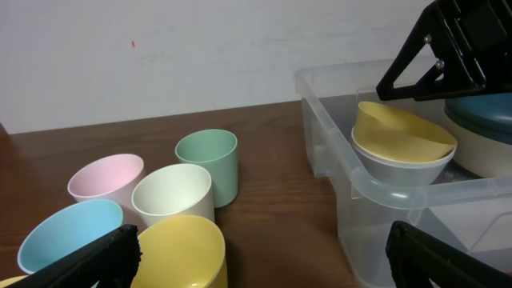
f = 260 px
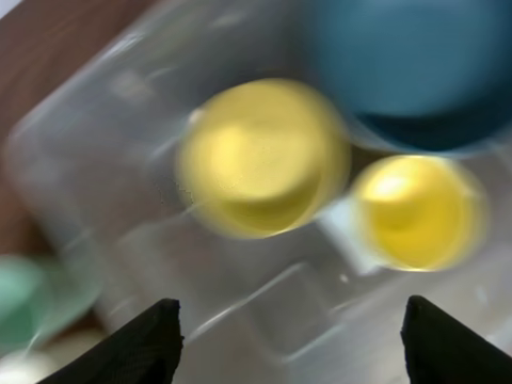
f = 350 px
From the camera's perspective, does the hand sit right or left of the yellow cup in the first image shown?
left
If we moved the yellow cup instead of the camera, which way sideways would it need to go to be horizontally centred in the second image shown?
left
